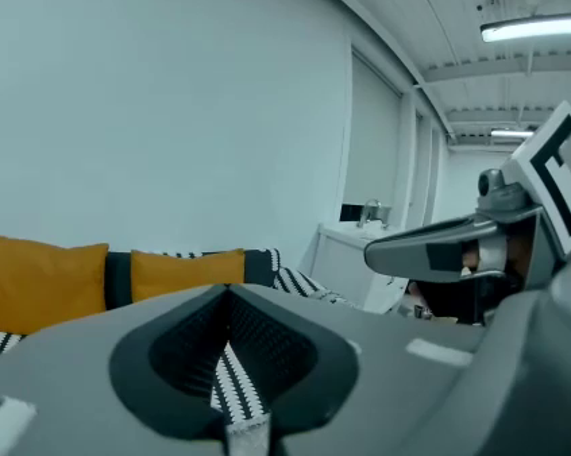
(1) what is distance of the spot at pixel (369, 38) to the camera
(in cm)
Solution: It's about 149.1cm away.
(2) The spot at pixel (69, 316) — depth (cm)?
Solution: Close to 45.2cm.
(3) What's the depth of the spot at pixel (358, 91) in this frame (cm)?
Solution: Estimated at 168.9cm.
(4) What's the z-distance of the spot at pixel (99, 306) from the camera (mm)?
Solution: Roughly 538mm.
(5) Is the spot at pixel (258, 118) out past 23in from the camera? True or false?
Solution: true
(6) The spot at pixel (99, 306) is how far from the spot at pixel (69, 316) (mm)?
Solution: I'd say 118mm.
